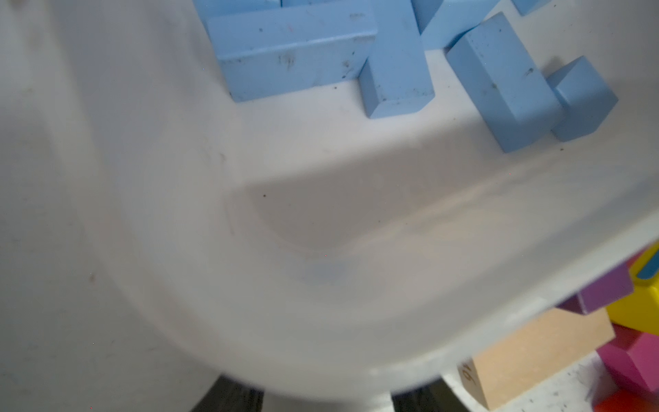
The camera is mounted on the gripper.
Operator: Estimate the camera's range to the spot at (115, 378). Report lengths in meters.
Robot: 0.09 meters.
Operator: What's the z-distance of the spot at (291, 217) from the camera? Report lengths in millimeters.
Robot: 103 millimeters.
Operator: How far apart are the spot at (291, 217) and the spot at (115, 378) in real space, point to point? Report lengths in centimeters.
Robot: 9 centimeters.
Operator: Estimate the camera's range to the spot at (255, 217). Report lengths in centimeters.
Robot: 10 centimeters.
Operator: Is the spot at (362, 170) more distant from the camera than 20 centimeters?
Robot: No.
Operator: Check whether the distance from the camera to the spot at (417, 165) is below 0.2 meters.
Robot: Yes.
